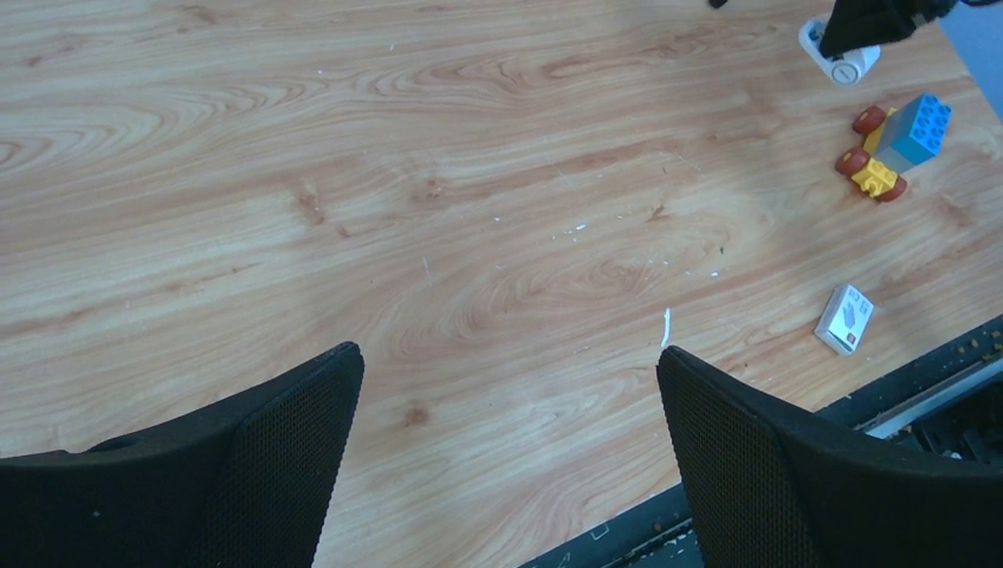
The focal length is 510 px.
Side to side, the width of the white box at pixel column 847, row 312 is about 3.7 cm.
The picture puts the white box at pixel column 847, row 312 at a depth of 44.3 cm.
